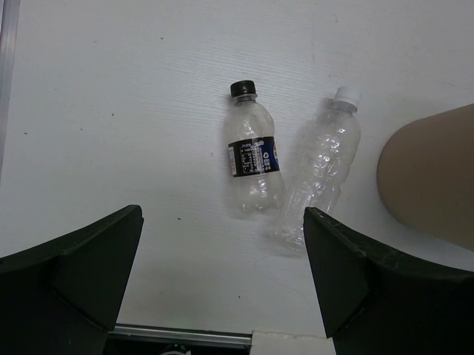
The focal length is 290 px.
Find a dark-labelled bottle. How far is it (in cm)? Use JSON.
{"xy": [254, 159], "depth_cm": 32.6}
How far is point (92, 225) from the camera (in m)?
0.112
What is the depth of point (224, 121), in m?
0.379
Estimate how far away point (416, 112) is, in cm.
40.5
